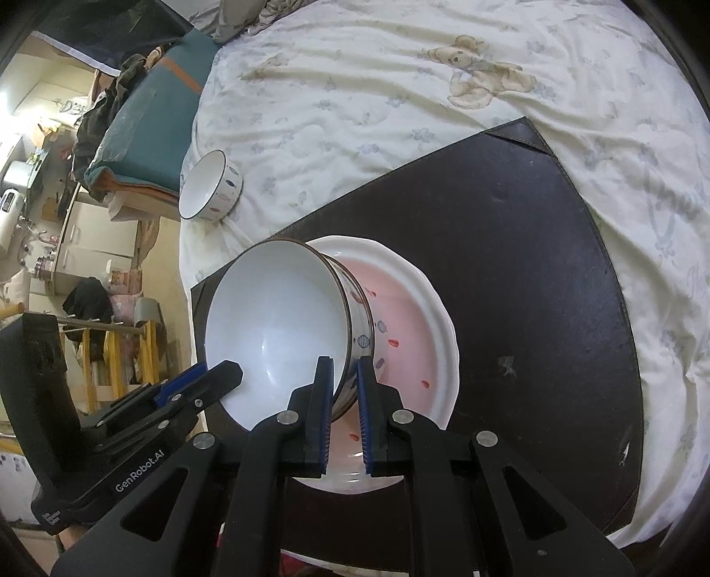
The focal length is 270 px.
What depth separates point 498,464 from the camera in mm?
54

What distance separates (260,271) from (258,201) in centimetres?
19.7

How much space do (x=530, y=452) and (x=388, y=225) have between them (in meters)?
0.222

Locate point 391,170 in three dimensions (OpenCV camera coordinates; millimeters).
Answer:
(45, -119, 239)

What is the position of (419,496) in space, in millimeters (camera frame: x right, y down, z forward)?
(17, 45, 48)

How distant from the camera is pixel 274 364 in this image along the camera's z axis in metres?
0.183

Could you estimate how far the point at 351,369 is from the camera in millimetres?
116

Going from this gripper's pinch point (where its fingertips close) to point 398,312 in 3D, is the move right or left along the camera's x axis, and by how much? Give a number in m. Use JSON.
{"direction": "right", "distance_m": 0.036}

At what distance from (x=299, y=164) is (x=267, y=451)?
31.4cm

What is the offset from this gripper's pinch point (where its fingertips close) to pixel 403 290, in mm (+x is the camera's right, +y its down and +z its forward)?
(38, -40, 48)

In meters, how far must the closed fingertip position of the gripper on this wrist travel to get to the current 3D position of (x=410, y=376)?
0.068

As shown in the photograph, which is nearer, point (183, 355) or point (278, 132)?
point (278, 132)

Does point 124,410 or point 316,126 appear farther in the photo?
point 316,126

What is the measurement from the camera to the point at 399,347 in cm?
18.9

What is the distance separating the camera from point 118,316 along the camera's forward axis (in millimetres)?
1528

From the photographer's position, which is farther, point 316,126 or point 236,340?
point 316,126

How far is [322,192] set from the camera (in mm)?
277

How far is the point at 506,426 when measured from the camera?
15.7 centimetres

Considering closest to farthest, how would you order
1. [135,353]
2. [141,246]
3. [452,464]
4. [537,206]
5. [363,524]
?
[452,464]
[537,206]
[363,524]
[135,353]
[141,246]

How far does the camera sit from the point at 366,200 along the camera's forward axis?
0.806 ft

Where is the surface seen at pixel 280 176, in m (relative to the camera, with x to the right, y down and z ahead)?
(-0.080, -0.149, 0.316)

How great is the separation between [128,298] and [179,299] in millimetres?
830

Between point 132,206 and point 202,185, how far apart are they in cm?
61.2

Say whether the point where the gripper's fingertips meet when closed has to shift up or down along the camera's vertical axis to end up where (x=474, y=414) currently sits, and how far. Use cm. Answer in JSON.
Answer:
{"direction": "down", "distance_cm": 5.1}

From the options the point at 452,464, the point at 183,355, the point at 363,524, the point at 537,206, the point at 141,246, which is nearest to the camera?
the point at 452,464

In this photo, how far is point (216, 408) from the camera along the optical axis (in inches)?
12.52

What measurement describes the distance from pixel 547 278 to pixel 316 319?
0.167 meters
